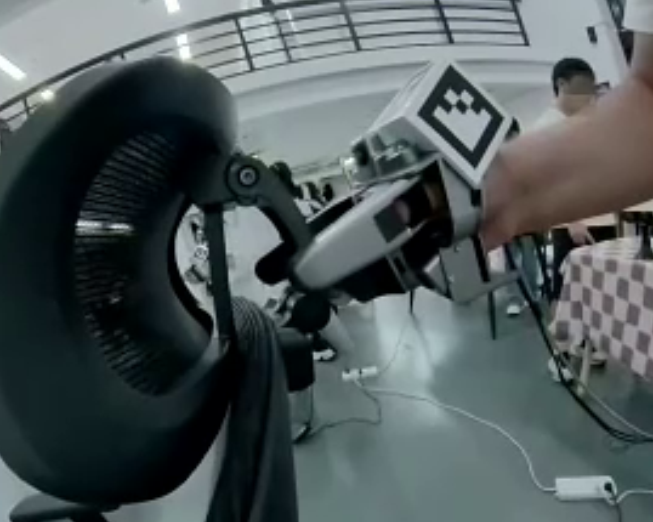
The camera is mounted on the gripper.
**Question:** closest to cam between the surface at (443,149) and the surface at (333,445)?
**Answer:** The surface at (443,149).

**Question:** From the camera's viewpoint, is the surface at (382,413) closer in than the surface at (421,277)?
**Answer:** No.

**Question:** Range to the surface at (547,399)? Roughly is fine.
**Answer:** Around 1.8m.

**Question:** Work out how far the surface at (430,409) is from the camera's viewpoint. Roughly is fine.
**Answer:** Around 2.0m.

